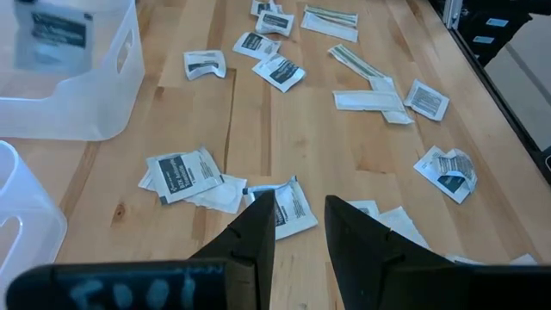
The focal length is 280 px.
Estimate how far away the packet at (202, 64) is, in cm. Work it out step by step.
True size ≈ 5.1 cm
Edges: (184, 66), (225, 63)
Apparent size = √((225 - 184)² + (66 - 63)²) = 41 px
Distance = focal length · true size / apparent size = 280 · 5.1 / 41 = 34.8 cm
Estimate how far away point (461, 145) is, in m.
0.331
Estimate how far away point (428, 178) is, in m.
0.295
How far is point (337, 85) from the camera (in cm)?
36.3
